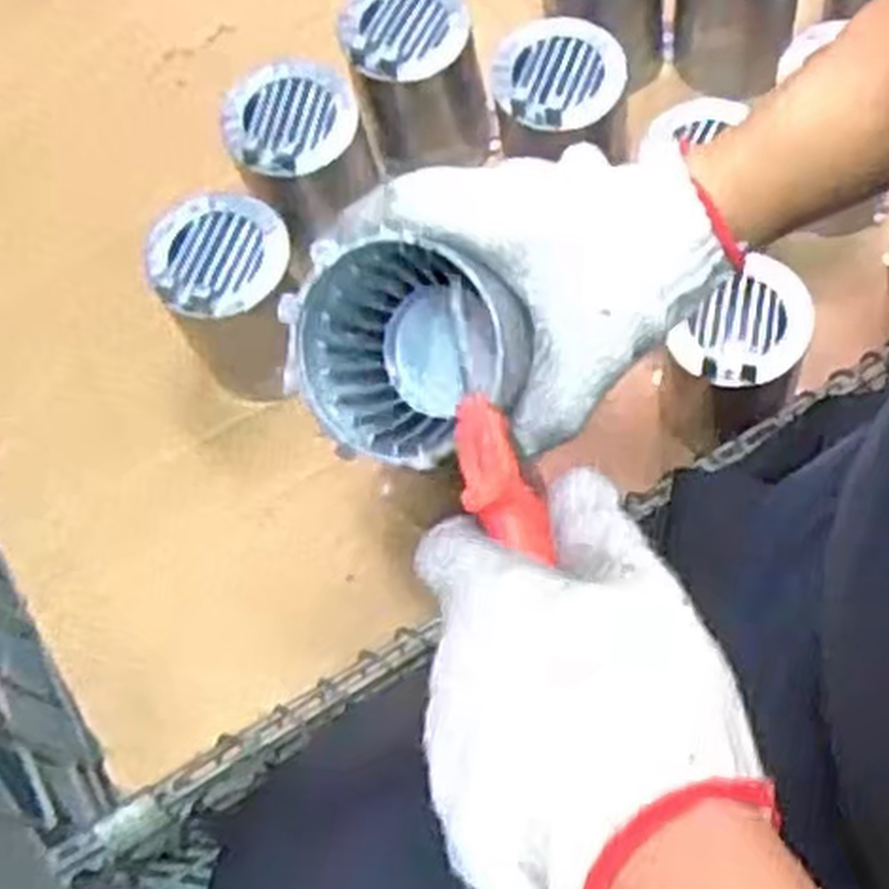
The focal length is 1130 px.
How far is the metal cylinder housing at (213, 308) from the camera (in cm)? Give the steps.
Endpoints: (235, 192), (235, 396)
Physical span ~ 13.3 cm
Span in the image = 396 - 192 = 204 px
Distance from the camera = focal length * physical span / span in the image = 1130 * 13.3 / 204 = 73.7 cm
